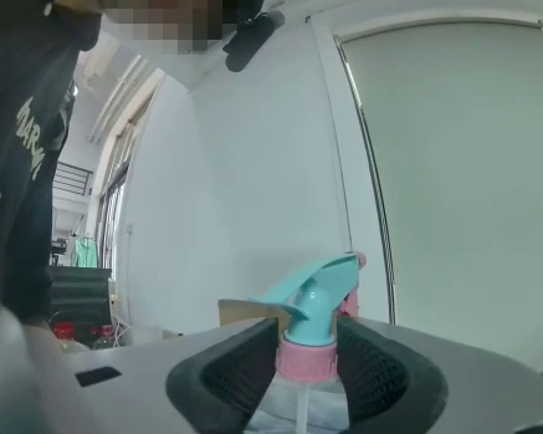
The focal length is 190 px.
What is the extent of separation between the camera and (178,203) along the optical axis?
3.882ft

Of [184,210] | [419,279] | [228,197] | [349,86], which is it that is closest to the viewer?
[419,279]

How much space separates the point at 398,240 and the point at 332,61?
2.908 feet

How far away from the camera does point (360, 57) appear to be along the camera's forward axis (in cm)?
85.5

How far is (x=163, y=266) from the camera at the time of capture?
1172mm

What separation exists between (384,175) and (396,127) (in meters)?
0.258

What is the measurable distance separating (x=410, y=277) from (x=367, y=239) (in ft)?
0.962

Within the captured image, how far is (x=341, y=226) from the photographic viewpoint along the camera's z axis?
59.6 cm

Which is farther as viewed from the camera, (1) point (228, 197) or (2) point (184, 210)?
(2) point (184, 210)

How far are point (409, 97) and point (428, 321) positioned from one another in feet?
3.365

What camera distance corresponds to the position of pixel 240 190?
888mm

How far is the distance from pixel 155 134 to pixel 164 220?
1.064 m

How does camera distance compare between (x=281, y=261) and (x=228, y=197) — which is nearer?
(x=281, y=261)

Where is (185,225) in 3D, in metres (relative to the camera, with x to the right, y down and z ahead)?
(-0.504, 0.048, 1.088)

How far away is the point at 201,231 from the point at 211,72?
4.548 ft

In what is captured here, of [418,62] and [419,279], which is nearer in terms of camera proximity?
[419,279]

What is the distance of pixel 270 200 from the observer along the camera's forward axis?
78.2cm

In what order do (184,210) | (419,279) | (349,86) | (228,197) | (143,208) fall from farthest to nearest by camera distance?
(143,208)
(184,210)
(228,197)
(349,86)
(419,279)

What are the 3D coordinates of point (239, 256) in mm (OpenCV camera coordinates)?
(-144, 173, 819)

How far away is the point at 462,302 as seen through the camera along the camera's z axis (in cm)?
43.4

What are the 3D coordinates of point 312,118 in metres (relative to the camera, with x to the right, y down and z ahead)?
(0.165, -0.429, 0.750)

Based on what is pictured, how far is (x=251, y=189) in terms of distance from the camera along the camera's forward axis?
851 millimetres

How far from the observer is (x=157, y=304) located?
1.169 m
